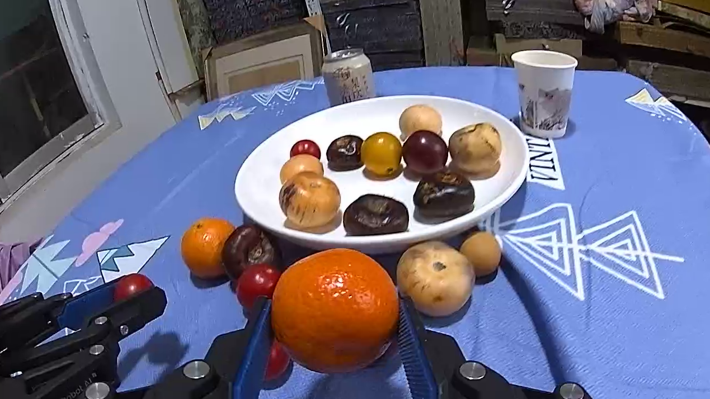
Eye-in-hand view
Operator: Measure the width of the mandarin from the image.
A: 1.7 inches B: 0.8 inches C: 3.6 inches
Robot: A
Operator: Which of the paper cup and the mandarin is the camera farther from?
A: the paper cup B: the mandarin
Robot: A
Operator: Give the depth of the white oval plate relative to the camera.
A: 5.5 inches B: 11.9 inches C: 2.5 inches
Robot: B
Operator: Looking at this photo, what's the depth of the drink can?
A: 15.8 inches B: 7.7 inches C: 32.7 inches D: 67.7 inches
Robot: A
